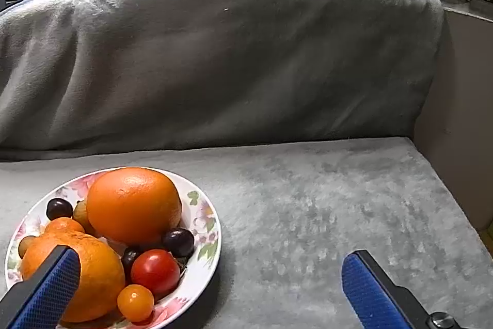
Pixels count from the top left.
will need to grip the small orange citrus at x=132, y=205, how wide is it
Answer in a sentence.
That'd be about 0.075 metres.
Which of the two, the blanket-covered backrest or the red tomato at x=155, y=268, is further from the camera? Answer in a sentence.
That would be the blanket-covered backrest.
